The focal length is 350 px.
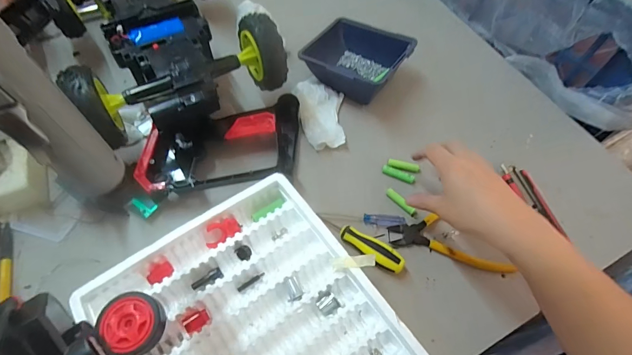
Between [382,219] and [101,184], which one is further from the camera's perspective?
[382,219]

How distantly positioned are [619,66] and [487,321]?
0.397 meters

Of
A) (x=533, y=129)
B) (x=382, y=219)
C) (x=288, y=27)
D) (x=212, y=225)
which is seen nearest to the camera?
(x=212, y=225)

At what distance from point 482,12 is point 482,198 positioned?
467 millimetres

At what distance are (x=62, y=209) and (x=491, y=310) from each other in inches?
20.56

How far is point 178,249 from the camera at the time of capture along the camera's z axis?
392 mm

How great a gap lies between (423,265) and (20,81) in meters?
0.394

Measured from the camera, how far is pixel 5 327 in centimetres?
20.3

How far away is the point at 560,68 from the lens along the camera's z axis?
572mm

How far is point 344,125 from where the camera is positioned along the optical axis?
51.6cm

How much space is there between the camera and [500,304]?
15.81 inches

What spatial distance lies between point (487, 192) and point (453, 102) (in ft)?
0.867

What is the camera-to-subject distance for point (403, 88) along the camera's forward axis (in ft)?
1.847

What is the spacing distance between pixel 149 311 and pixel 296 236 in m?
0.162

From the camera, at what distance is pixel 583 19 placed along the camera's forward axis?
484 mm

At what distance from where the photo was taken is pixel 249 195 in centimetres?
42.0

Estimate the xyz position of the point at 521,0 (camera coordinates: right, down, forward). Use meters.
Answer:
(0.327, -0.280, 0.560)

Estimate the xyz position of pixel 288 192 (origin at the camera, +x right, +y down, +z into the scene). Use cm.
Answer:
(-3.3, 1.8, 41.7)

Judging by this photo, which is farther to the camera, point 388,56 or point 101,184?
point 388,56

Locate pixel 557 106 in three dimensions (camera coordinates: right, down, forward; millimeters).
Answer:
(375, -110, 548)

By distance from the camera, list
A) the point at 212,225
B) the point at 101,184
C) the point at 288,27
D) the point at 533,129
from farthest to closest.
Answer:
the point at 288,27, the point at 533,129, the point at 212,225, the point at 101,184

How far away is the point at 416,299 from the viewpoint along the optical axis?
15.75 inches

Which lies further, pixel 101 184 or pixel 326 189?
pixel 326 189
